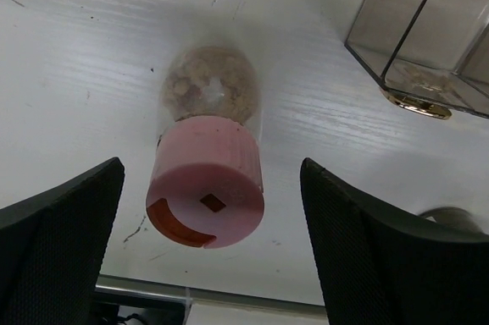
1. fingertips to the pink-lidded jar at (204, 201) under 4.2 cm?
yes
